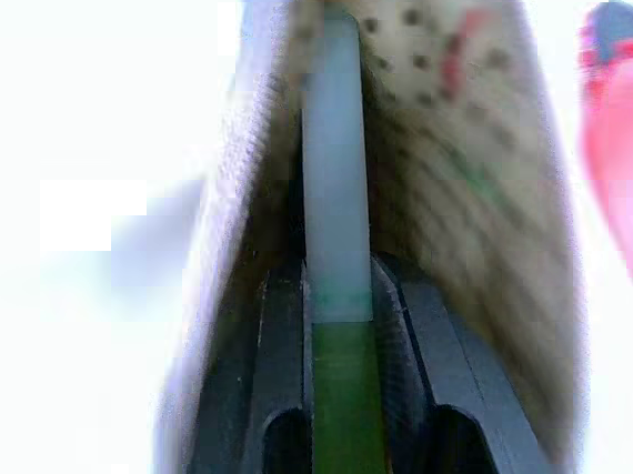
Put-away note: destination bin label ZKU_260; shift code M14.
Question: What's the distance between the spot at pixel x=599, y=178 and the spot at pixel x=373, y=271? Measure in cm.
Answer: 26.3

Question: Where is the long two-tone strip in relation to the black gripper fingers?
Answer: The strip is between the black gripper fingers.

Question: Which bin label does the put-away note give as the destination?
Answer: ZKU_260

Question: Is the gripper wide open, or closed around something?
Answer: Closed around something

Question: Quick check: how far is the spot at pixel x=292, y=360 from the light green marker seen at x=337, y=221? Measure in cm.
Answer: 3.4

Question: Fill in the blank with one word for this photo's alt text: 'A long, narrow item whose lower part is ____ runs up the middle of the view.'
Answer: Green

